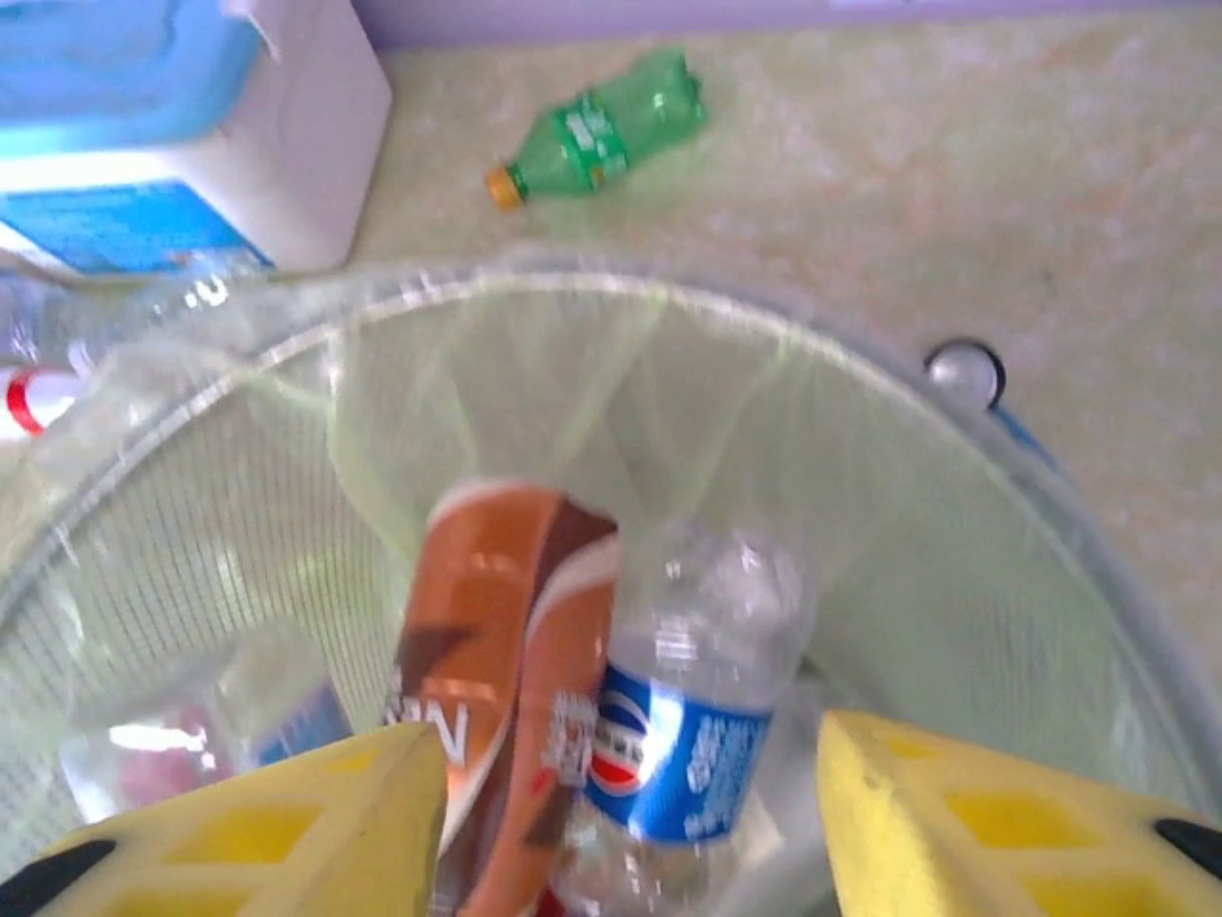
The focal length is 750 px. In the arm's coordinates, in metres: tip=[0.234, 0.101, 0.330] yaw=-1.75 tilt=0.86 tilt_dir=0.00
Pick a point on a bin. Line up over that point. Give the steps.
Bin: pixel (249, 472)
Where the gripper would land: (726, 764)
Offset right in the image ≈ -0.112 m
Offset up in the image ≈ 0.072 m
Image right, in the arm's axes = (cos(yaw), sin(yaw)) = (cos(-1.75), sin(-1.75)) = (-0.178, -0.984)
Image up, in the arm's axes = (-sin(yaw), cos(yaw)) = (0.984, -0.178)
Move = offset right × image right + offset up × image up = -0.112 × (-0.178, -0.984) + 0.072 × (0.984, -0.178) = (0.091, 0.097) m
Goal = tip + move = (0.234, 0.101) + (0.091, 0.097) = (0.325, 0.198) m
Distance to move = √(0.091² + 0.097²) = 0.133 m
Lined up to begin with (within 0.02 m)? 0.133 ≥ 0.02, so no
